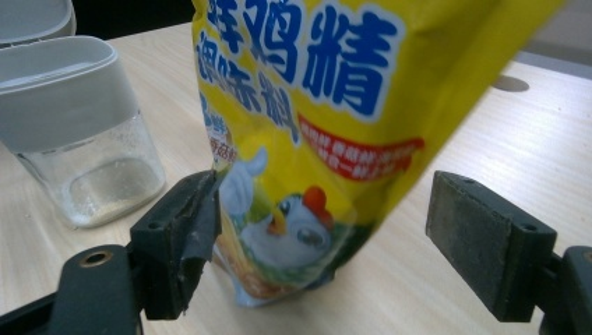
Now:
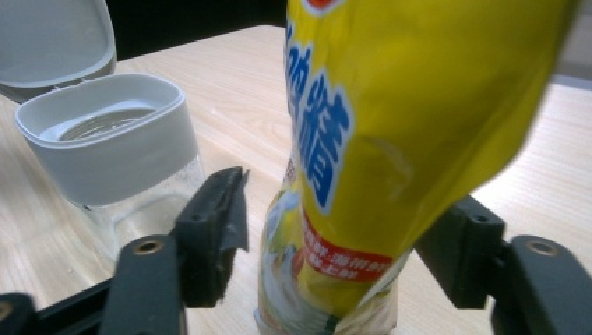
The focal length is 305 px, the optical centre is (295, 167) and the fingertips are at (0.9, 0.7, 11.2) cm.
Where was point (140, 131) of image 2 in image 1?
[61, 86]
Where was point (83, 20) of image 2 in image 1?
out of view
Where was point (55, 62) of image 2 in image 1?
[13, 22]
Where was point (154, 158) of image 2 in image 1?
[80, 113]
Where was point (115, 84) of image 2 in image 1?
[66, 46]
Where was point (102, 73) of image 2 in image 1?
[58, 35]
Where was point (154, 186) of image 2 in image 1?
[82, 140]
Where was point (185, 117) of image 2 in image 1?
[117, 77]
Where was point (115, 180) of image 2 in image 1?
[39, 131]
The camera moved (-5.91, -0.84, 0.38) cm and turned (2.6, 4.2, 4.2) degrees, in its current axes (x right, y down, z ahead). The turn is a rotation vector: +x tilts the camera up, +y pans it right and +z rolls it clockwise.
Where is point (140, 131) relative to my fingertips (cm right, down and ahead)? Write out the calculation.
Match in image 1: (61, 86)
Lens distortion: small
With the camera's turn undone = (61, 86) rotated by (-2.6, -4.2, -4.2) degrees = (21, 115)
Parallax in x = 21 − 140 = -119 px
Pixels from centre = 21 − 295 = -274 px
Depth = (focal length × move right − pixels from centre × move ahead) / parallax = (305 × (-5.91) − (-274) × 0.38) / (-119) = (-1802.55 − (-104.12)) / (-119) = -1698.43 / (-119) = 14.3 cm
Right of the camera = (x − centre x) × depth / focal length = (140 − 295) × 14.3 / 305 = -7.3 cm
Down from the camera = (y − centre y) × depth / focal length = (131 − 167) × 14.3 / 305 = -1.7 cm
From the fingertips = (right, down, depth) − fingertips = (-7.3, -1.7, 14.3) − (0.9, 0.7, 11.2) = (-8.2, -2.4, 3.1) cm
If I closed now, would that point be between the fingertips? no
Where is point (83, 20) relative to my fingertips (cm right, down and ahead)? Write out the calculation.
Match in image 1: out of view, so can't triangulate
Depth ≈ 18.7 cm
Right of the camera ≈ -13.2 cm
Down from the camera ≈ -9.1 cm
From the fingertips = (right, down, depth) − fingertips = (-13.2, -9.1, 18.7) − (0.9, 0.7, 11.2) = (-14.1, -9.8, 7.5) cm
If I closed now, would that point be between the fingertips? no
